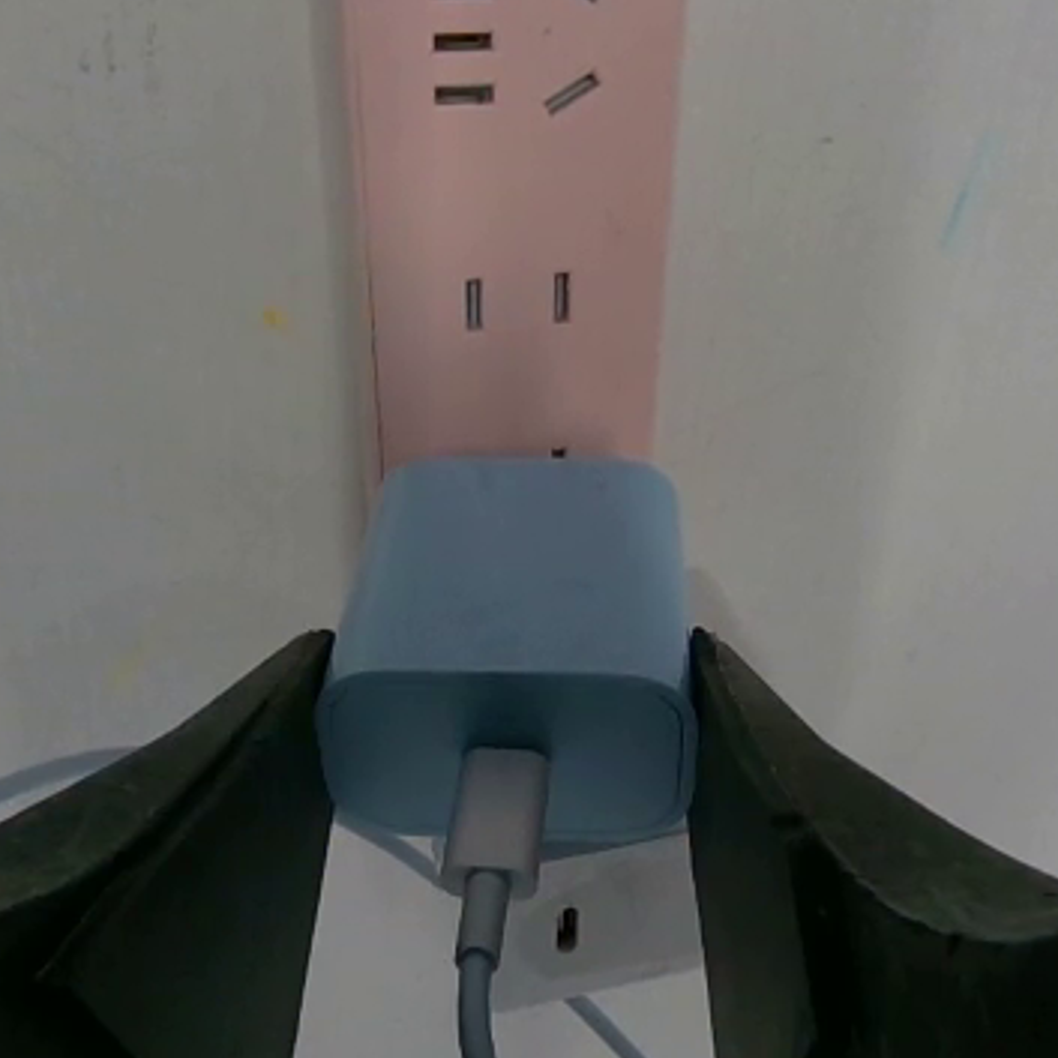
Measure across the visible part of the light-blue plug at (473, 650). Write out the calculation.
Physical size: about 3.9 cm
Endpoints: (334, 650), (684, 650)
Apparent size = 684 - 334 = 350 px
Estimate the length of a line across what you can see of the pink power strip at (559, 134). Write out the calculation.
Physical size: about 4.2 cm
Endpoints: (355, 134), (672, 134)
Apparent size = 672 - 355 = 317 px
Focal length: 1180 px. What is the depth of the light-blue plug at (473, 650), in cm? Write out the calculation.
Distance from the camera = focal length * physical size / apparent size = 1180 * 3.9 / 350 = 13.1 cm
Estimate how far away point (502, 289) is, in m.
0.162
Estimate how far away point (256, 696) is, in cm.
11.9
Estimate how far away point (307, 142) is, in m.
0.171
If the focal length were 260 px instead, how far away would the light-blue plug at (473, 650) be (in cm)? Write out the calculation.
Distance from the camera = focal length * physical size / apparent size = 260 * 3.9 / 350 = 2.9 cm
